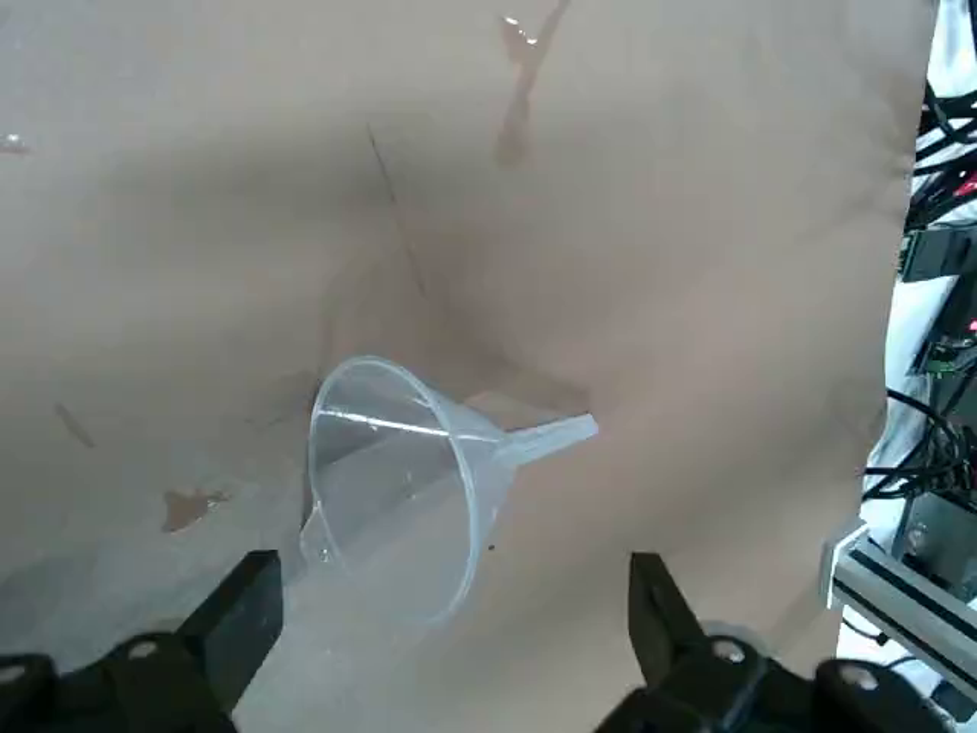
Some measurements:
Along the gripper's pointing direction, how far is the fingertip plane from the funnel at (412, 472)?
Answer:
About 3.8 inches.
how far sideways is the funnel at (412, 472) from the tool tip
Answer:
Left by 1.0 inches.
